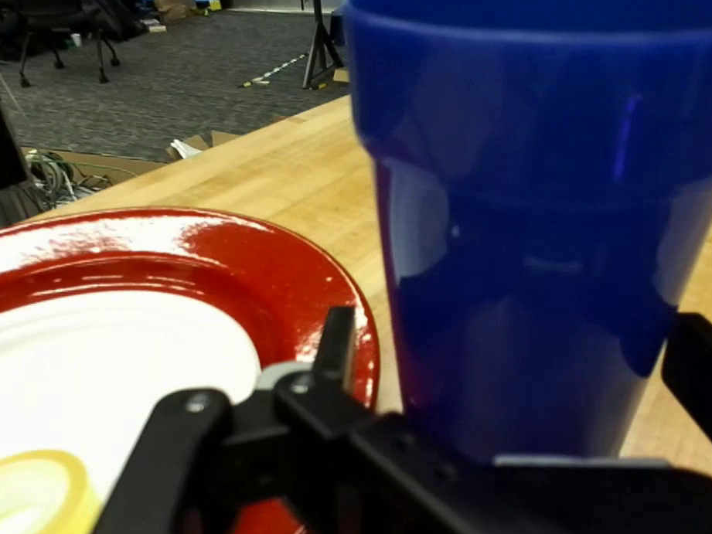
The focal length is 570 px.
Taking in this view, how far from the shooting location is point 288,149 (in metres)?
0.458

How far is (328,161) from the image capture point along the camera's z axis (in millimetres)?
434

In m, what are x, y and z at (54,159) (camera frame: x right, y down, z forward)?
(-1.157, -0.416, 2.309)

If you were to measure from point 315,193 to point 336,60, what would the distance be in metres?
4.413

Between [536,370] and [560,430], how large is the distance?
0.021 meters

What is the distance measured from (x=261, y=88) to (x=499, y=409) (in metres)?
4.178

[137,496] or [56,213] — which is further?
[56,213]

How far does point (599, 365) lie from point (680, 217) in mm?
37

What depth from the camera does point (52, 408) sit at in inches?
8.34

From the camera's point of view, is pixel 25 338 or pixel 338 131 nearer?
pixel 25 338

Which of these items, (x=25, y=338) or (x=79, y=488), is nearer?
(x=79, y=488)

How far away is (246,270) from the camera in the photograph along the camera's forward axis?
0.268 m

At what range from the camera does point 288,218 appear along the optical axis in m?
0.357

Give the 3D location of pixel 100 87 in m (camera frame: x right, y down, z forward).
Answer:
(-1.810, -1.284, 4.238)

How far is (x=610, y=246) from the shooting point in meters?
0.097

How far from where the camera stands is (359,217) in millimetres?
357

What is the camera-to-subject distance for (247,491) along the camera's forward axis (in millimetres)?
115
